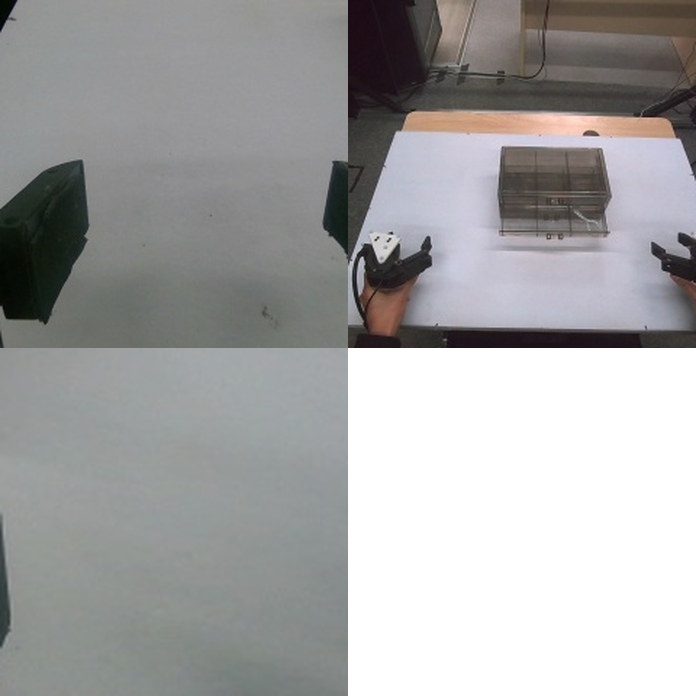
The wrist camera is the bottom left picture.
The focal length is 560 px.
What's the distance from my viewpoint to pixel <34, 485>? 6.7 inches
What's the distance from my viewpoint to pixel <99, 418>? 7.3 inches
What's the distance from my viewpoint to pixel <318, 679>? 5.5 inches
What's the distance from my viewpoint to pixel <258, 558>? 6.2 inches
